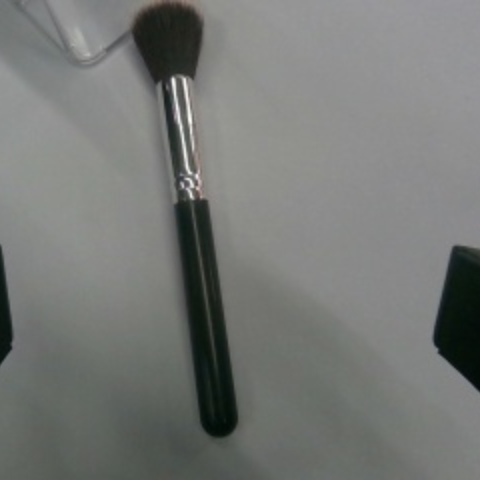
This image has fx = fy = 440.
Ranking the objects by how close they appear to the image's bottom edge, closest first, does the chrome ferrule rank above the handle? Format: JSON
Answer:
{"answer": "no"}
If a printer prints this photo starting from its top edge, which of the handle or the chrome ferrule gets printed first? Format: JSON
Answer:
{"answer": "the chrome ferrule"}
